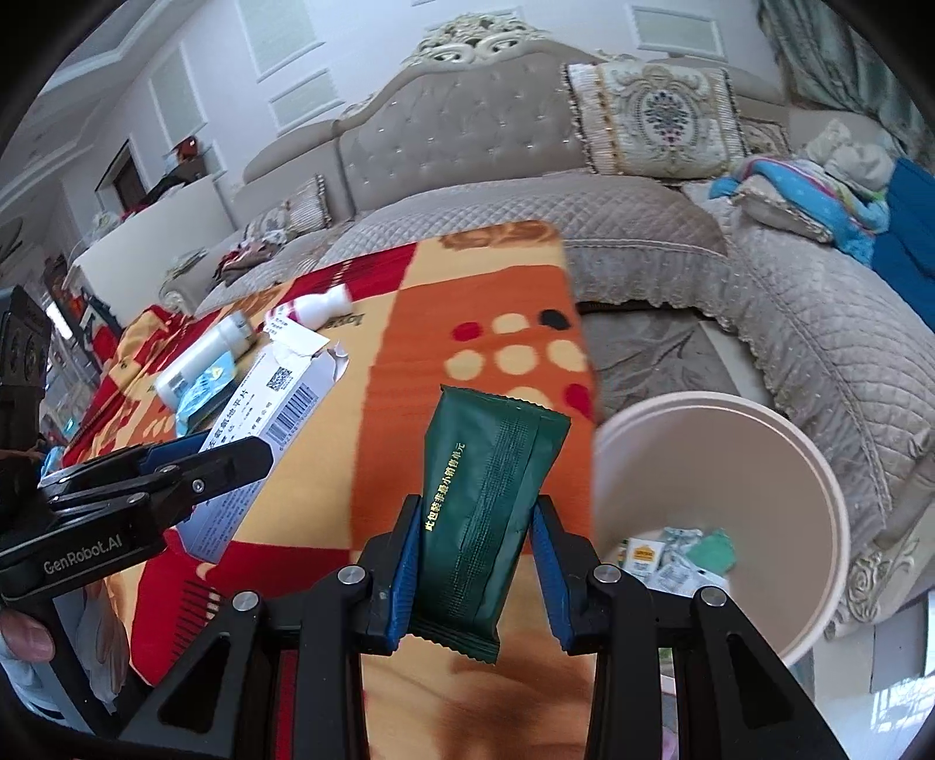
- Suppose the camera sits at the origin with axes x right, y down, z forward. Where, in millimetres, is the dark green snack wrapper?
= 7, 11, 114
